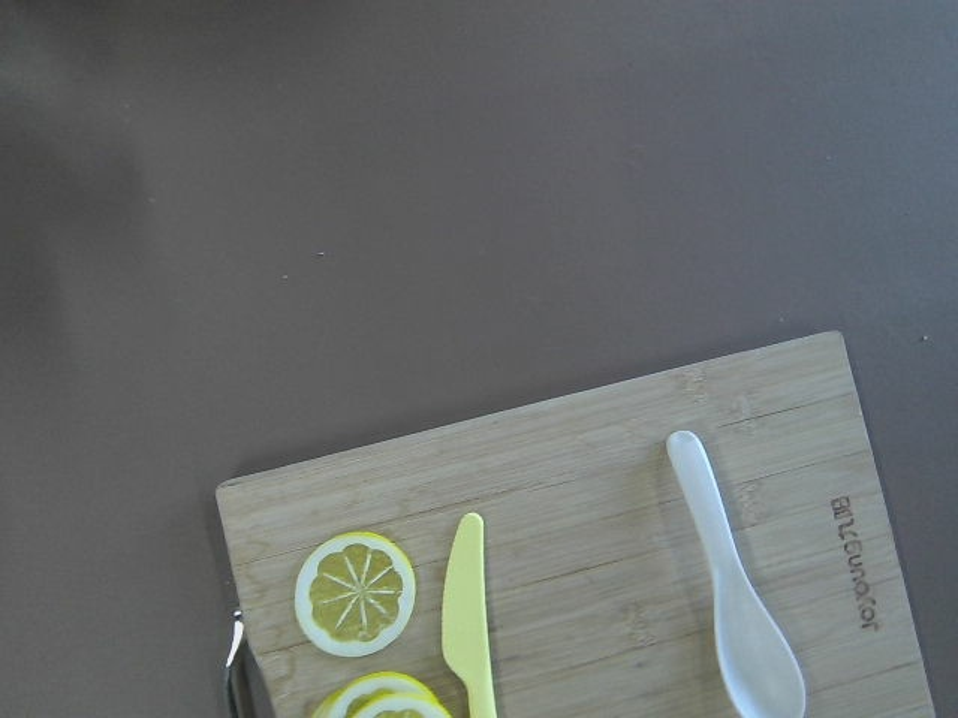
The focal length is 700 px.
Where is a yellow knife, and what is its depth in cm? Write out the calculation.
Pixel: (464, 594)
Edges: (441, 618), (485, 615)
Size in the image = √((485 − 441)² + (618 − 615)²) = 44 px
Actual size ≈ 2.1 cm
Depth = focal length × actual size / size in the image = 700 × 2.1 / 44 = 33.4 cm
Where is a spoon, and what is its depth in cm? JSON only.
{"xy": [756, 658], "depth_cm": 35.3}
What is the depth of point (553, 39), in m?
0.384
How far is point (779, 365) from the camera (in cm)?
36.6
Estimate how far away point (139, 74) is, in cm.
36.8
